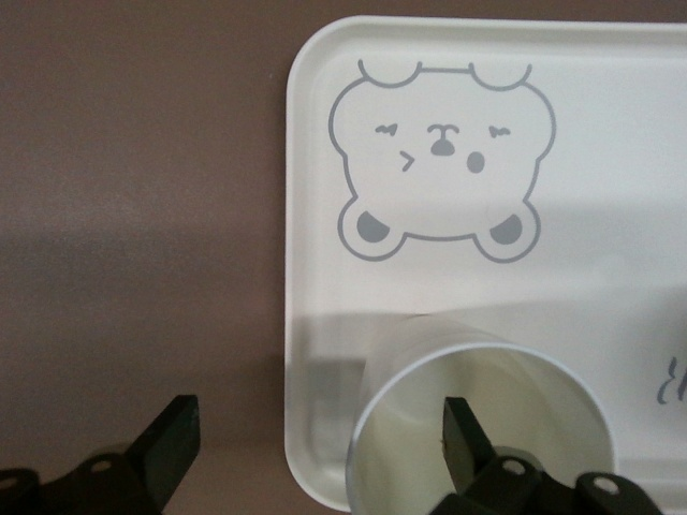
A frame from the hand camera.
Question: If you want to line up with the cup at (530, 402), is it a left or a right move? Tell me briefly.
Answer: The cup at (530, 402) is positioned to the gripper's right.

